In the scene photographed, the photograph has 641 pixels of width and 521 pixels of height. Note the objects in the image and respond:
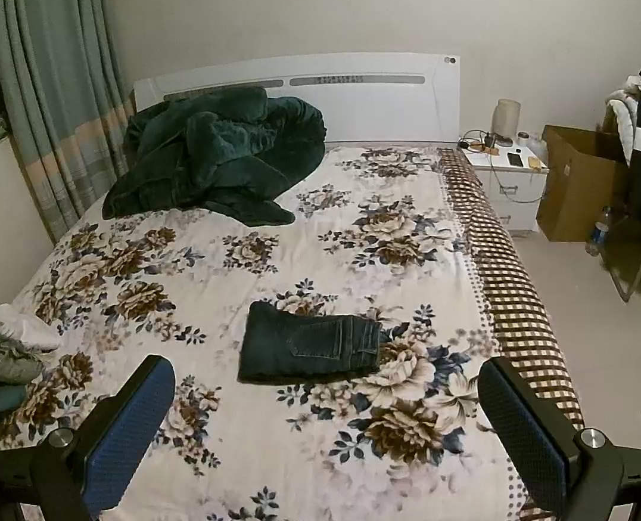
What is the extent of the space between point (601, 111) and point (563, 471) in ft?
8.638

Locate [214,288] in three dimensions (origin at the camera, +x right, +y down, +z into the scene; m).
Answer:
(-0.326, 0.088, 1.086)

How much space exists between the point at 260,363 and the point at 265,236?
1.852ft

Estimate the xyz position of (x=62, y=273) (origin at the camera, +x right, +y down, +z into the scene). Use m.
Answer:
(-1.013, 0.056, 1.177)

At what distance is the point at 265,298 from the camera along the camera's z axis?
3.419 ft

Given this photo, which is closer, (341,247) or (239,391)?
(239,391)

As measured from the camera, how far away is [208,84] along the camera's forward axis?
188.4 cm

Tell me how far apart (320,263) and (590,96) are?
81.57 inches

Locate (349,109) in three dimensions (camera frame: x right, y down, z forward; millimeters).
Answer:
(163, -831, 1889)

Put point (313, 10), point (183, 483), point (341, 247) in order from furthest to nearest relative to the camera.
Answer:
1. point (313, 10)
2. point (341, 247)
3. point (183, 483)

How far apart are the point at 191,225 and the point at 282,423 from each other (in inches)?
35.49

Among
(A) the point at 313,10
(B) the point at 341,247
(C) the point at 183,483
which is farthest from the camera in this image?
(A) the point at 313,10

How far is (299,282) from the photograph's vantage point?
42.85 inches

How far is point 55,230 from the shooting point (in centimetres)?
152.4

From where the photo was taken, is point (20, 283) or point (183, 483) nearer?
point (183, 483)

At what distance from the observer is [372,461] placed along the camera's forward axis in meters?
0.665

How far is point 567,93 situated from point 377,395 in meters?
2.138

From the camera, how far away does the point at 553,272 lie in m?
1.769

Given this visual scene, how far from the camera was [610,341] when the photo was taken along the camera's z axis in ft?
4.455

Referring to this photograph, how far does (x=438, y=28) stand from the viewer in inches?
63.08

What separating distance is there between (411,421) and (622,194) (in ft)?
6.267

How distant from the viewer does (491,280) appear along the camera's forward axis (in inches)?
39.97

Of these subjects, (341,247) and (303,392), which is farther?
(341,247)
